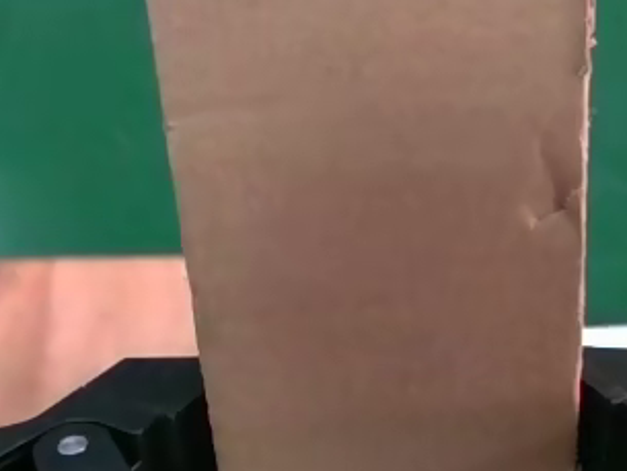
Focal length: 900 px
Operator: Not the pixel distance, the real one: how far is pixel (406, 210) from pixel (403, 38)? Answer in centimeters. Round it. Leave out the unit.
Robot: 2
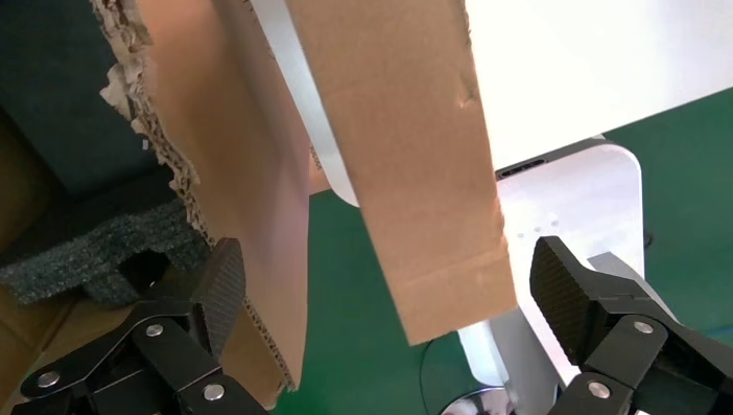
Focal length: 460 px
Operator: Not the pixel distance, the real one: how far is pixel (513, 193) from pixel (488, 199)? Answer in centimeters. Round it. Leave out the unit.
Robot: 68
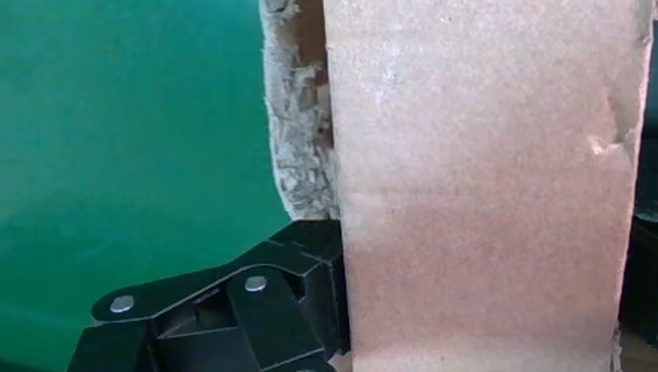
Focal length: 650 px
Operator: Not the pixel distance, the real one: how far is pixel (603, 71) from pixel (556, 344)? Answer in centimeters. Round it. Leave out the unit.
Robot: 6
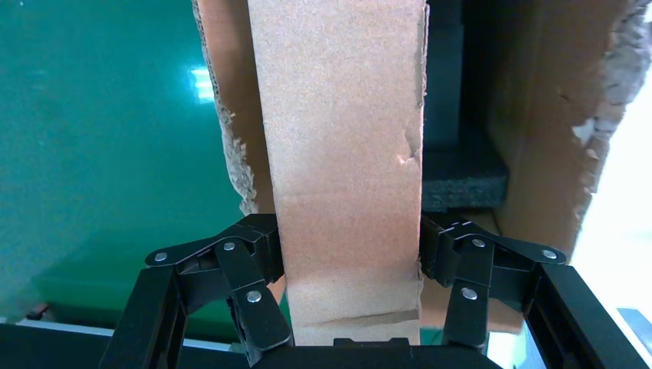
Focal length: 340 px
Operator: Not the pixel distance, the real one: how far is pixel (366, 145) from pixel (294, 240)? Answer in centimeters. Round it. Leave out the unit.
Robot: 5
